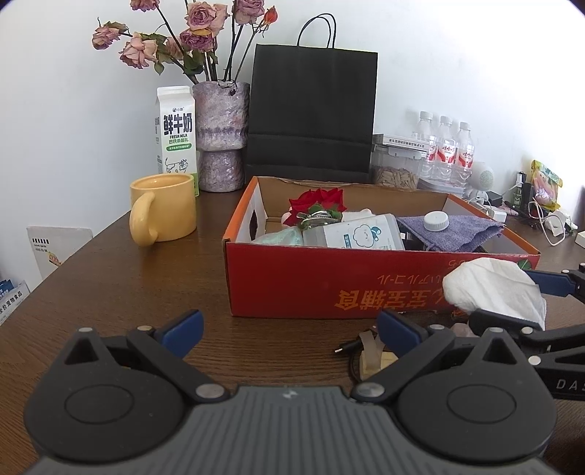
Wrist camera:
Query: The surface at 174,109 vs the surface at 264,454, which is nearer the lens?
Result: The surface at 264,454
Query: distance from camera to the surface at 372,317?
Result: 23 centimetres
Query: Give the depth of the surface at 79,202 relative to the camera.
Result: 68 centimetres
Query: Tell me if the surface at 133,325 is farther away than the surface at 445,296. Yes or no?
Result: Yes
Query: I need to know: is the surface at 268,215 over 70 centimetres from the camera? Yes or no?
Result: No
